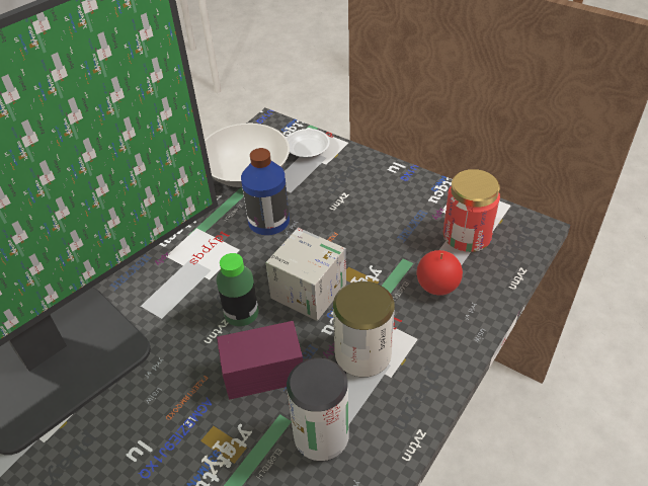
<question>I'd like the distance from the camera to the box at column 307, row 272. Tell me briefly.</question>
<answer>888 millimetres.</answer>
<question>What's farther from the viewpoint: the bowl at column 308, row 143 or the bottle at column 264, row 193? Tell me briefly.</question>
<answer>the bowl</answer>
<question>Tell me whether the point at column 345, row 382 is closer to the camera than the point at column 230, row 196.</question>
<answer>Yep.</answer>
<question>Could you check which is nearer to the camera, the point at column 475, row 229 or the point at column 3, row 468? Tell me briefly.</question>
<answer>Looks like the point at column 3, row 468.</answer>
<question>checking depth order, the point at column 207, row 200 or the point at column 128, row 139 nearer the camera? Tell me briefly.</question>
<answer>Closer: the point at column 128, row 139</answer>
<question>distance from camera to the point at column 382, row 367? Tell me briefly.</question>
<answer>About 858 millimetres.</answer>
